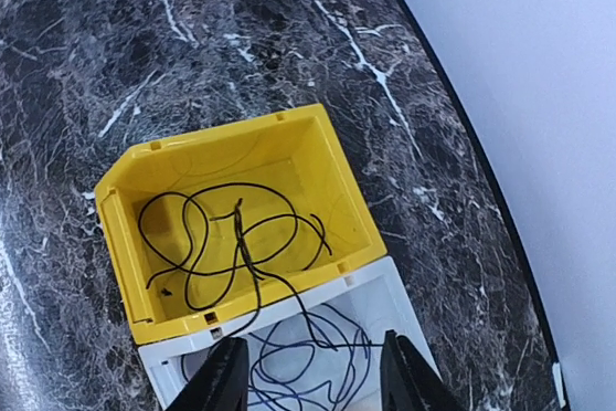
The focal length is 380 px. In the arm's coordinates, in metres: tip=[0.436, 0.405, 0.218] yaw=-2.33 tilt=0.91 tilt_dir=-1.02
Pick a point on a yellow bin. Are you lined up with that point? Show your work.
Yellow bin: at (273, 166)
Going straight down, the gripper lands at: (232, 331)
Offset right in the image ≈ 0.027 m
Offset up in the image ≈ 0.140 m
Image right, in the arm's axes = (cos(yaw), sin(yaw)) = (cos(-2.33), sin(-2.33)) = (-0.688, -0.725)
Image up, in the arm's axes = (-sin(yaw), cos(yaw)) = (0.725, -0.688)
Move = offset right × image right + offset up × image up = 0.027 × (-0.688, -0.725) + 0.140 × (0.725, -0.688) = (0.083, -0.116) m
Target = tip + move = (0.436, 0.405) + (0.083, -0.116) = (0.519, 0.289) m
Distance to move = √(0.083² + (-0.116)²) = 0.143 m
Lined up (within 0.02 m)? 0.143 ≥ 0.02, so no
